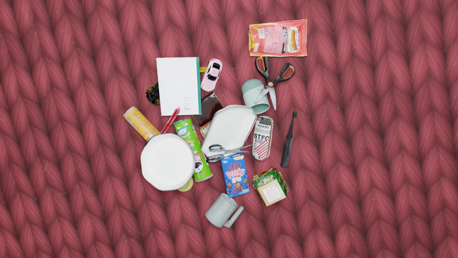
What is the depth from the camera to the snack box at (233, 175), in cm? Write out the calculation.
Edges: (232, 155), (239, 195)
Physical size across the view ≈ 15.3 cm
Size in pixels = √((239 - 232)² + (195 - 155)²) = 41 px
Focal length ≈ 330 px
Distance = focal length · physical size / size in pixels = 330 · 15.3 / 41 = 123.1 cm
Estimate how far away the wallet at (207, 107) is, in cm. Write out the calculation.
Edges: (193, 119), (218, 99)
Physical size across the view ≈ 11.9 cm
Size in pixels = √((218 - 193)² + (119 - 99)²) = 32 px
Distance = focal length · physical size / size in pixels = 330 · 11.9 / 32 = 122.7 cm
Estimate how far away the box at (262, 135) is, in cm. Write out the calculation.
Edges: (265, 115), (260, 160)
Physical size across the view ≈ 16.7 cm
Size in pixels = √((265 - 260)² + (160 - 115)²) = 45 px
Distance = focal length · physical size / size in pixels = 330 · 16.7 / 45 = 122.5 cm
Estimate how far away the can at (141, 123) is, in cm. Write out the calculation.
Edges: (127, 110), (153, 136)
Physical size across the view ≈ 13.8 cm
Size in pixels = √((153 - 127)² + (136 - 110)²) = 37 px
Distance = focal length · physical size / size in pixels = 330 · 13.8 / 37 = 123.1 cm
